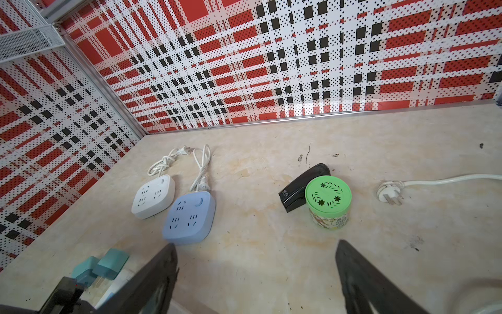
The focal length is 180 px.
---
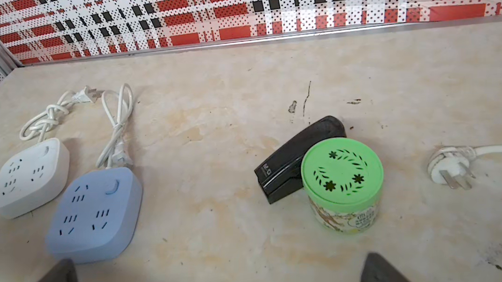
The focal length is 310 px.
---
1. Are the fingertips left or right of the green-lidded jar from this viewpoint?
left
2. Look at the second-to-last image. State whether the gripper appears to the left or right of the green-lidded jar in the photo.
left
